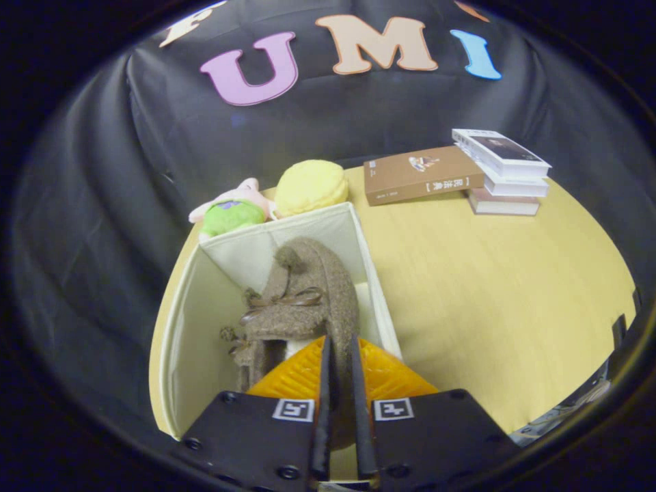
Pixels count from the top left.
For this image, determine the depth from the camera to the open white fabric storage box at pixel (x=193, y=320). 19.8 cm.
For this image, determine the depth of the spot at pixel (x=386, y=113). 58.8 cm.
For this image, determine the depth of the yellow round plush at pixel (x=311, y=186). 42.7 cm.
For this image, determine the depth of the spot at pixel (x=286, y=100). 55.8 cm.
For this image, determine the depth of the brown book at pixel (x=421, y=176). 42.3 cm.
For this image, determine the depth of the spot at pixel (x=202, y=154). 65.6 cm.
